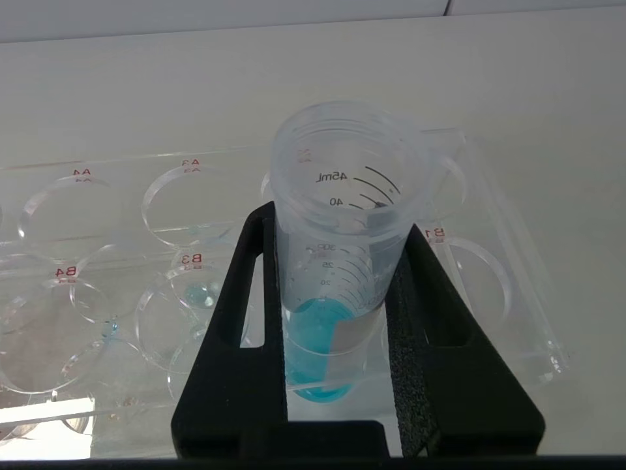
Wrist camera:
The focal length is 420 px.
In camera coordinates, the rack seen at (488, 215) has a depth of 0.231 meters.
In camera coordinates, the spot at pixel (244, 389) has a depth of 0.070 meters.
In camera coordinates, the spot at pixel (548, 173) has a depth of 0.249 meters.
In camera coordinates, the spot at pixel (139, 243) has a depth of 0.206 meters.
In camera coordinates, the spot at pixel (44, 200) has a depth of 0.217 meters.
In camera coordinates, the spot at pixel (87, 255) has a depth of 0.200 meters.
